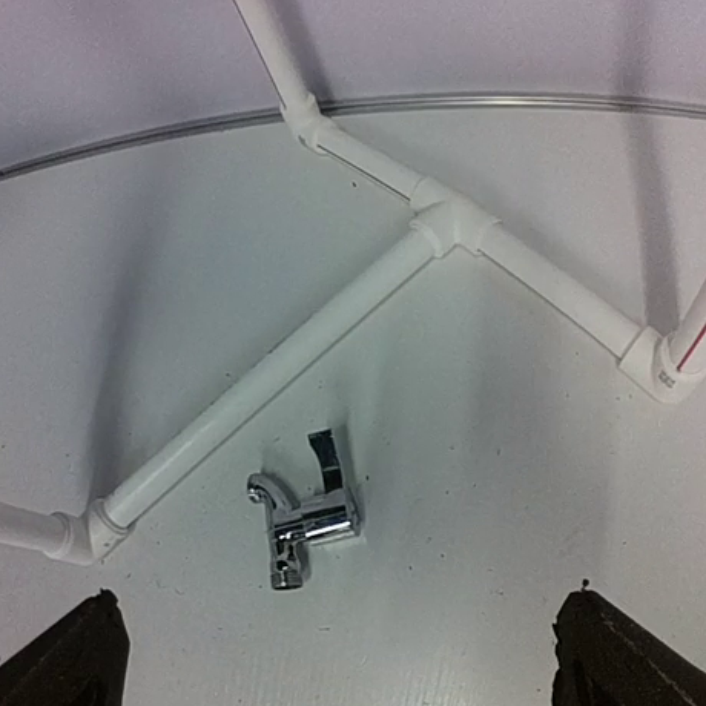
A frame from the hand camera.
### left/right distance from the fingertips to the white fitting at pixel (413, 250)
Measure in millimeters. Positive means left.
-51

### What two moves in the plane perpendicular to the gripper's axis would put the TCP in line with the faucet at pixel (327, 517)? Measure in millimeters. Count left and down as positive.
[8, 130]

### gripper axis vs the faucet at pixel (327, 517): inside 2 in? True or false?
False.

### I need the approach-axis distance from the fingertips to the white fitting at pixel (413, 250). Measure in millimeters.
301

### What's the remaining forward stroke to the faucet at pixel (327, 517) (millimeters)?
173

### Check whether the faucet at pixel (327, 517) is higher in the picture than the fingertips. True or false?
True.

